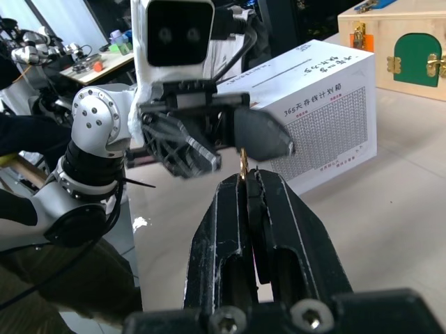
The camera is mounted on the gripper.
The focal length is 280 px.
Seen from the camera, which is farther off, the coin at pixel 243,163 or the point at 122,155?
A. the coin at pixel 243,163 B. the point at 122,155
B

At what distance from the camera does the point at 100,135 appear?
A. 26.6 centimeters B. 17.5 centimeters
A

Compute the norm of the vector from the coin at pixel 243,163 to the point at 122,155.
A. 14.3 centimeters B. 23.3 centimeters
B

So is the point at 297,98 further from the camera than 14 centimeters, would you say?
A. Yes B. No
A

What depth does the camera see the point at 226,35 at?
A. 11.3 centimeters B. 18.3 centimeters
B

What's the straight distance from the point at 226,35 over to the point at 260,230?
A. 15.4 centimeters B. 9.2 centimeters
A

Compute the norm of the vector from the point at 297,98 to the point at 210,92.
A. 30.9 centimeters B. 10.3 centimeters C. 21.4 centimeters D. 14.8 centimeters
D

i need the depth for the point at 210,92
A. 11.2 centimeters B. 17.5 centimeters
B

